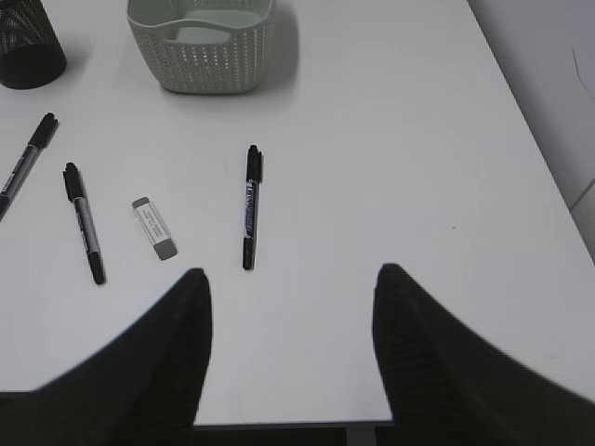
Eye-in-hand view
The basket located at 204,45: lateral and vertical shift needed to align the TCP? Move 8.1 cm left and 3.0 cm up.
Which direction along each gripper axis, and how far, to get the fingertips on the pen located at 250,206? In the gripper's own frame, the offset from the fingertips to the pen located at 250,206 is 3.5 cm left, 9.6 cm down and 27.2 cm forward.
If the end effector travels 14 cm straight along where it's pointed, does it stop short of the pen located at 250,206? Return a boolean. True
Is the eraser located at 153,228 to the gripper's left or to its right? Left, no doubt.
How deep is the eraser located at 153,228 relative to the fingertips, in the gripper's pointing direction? 24.9 cm ahead.
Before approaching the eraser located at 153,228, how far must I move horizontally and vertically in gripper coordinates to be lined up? It's 11.6 cm left and 10.5 cm down in the gripper's frame.
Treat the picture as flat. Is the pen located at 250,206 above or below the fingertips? The pen located at 250,206 appears above the fingertips in the picture.
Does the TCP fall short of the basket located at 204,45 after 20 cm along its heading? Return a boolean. True
